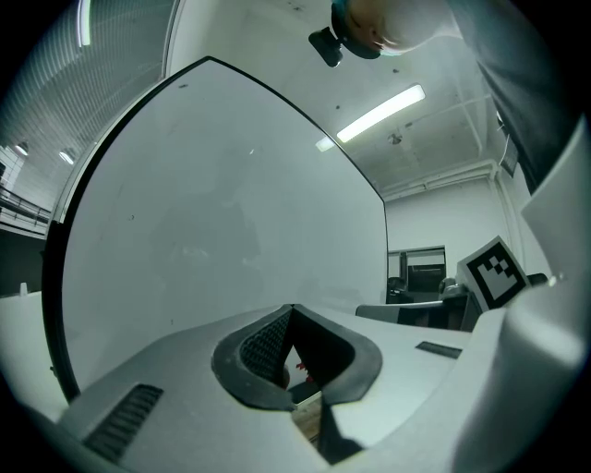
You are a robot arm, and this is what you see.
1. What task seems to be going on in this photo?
A gripper seems to be held up in front of a large whiteboard, perhaps to write on it or wipe it, though the exact task isn't clear.
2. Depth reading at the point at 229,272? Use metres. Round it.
0.20 m
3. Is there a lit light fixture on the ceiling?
Yes, a long bright light is lit on the ceiling.
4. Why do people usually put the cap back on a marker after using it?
Putting the cap back on keeps the ink from drying out.
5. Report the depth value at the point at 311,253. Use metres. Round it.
0.33 m
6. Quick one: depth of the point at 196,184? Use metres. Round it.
0.19 m
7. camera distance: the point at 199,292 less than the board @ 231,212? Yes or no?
yes
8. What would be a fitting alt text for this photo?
Fisheye view from a gripper with dark fingers facing a large, blank whiteboard in an indoor room.
